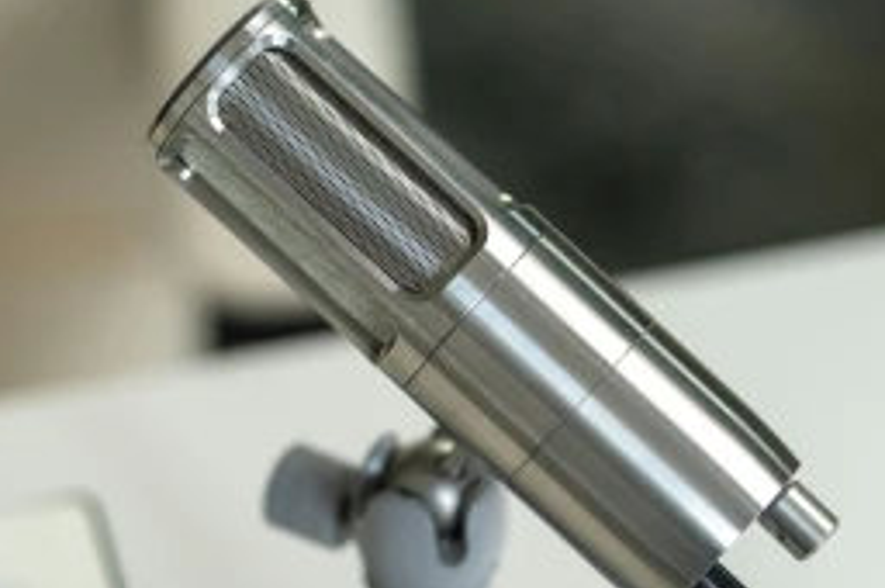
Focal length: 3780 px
Q: Please tell me the depth of the microphone mesh grille as seen from the camera.
1. 69cm
2. 34cm
3. 140cm
A: 1
Q: hmm, the microphone mesh grille or the silver microphone, which one is actually larger
1. the silver microphone
2. the microphone mesh grille
A: 1
Q: Would a ruler show the silver microphone as wider than 7cm?
1. No
2. Yes
A: 1
Q: How much distance separates the camera from the silver microphone?
1. 132cm
2. 69cm
A: 2
